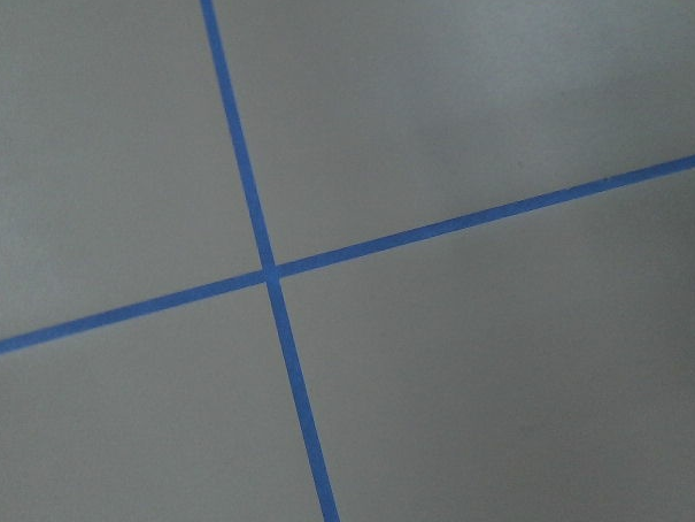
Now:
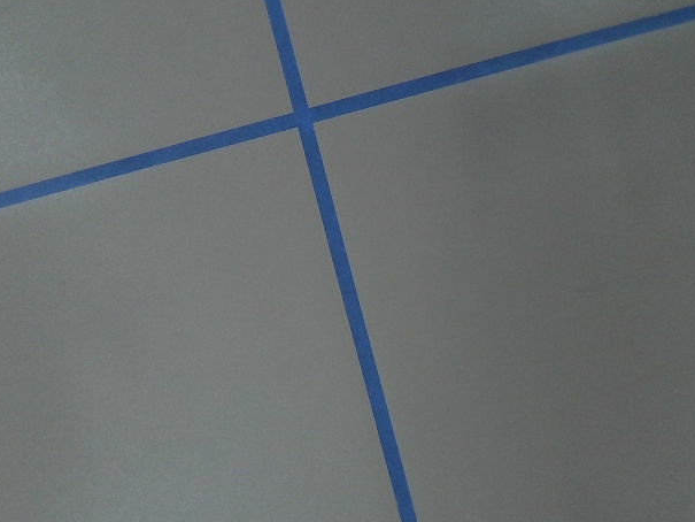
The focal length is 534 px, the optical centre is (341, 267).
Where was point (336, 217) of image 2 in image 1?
[299, 363]
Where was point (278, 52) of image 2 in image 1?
[250, 219]
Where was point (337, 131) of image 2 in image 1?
[300, 286]
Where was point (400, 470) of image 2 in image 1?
out of view
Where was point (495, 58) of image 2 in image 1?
[436, 223]
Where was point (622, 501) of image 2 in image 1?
out of view
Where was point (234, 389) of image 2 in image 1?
out of view
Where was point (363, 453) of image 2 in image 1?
out of view
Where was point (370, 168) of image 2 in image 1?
[330, 318]
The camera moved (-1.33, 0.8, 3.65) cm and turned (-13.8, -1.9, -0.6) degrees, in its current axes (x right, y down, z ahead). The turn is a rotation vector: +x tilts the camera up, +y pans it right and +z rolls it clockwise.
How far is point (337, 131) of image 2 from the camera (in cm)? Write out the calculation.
Same point in image 1: (300, 286)
Lens distortion: small
Without the rotation = (300, 286) rotated by (13.8, 1.9, 0.6) degrees = (318, 156)
Parallax in y = 156 - 131 = 25 px
Pixels from centre = 156 - 267 = -111 px
Depth = (focal length × move down - pixels from centre × move ahead) / parallax = (534 × 0.8 - (-111) × 3.65) / 25 = (427.2 - (-405.15)) / 25 = 832.35 / 25 = 33.3 cm
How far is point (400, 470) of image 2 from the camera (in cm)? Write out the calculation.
Same point in image 1: out of view, so can't triangulate
Depth ≈ 34.5 cm
